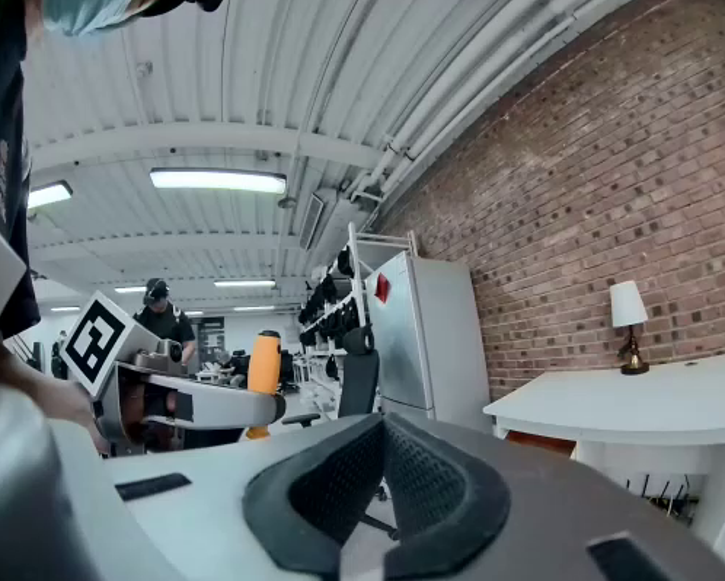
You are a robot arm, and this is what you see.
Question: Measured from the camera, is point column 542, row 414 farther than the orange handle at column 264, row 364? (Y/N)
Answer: Y

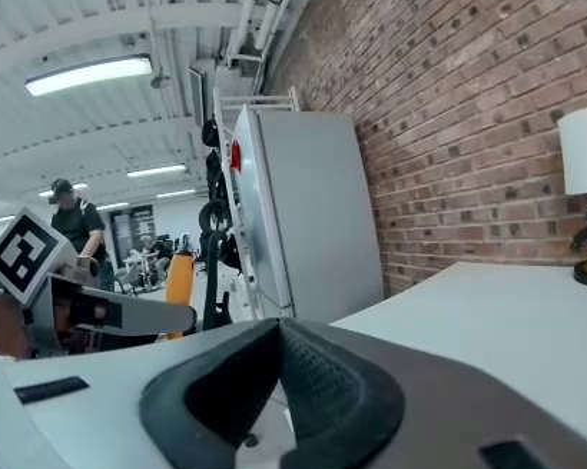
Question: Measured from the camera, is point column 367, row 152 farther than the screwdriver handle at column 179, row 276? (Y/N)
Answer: Y

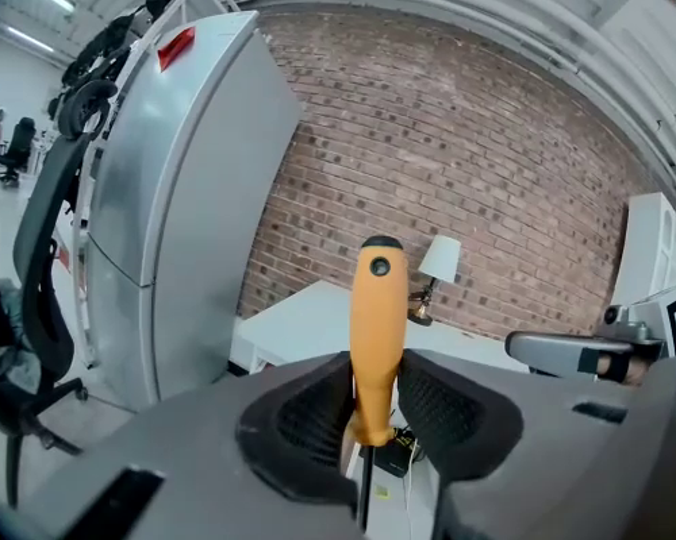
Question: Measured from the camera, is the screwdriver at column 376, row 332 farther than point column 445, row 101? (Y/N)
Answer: N

